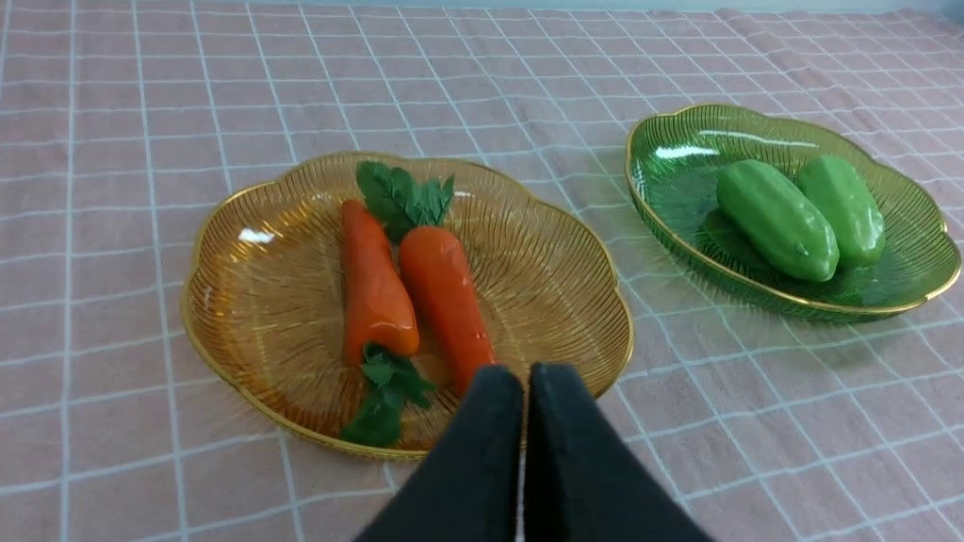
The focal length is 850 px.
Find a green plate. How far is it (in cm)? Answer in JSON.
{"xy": [688, 142], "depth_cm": 69.9}
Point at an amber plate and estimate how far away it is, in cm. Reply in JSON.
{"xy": [261, 304], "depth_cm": 47.9}
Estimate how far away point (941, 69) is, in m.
1.04
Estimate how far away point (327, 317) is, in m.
0.48
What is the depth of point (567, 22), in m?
0.91
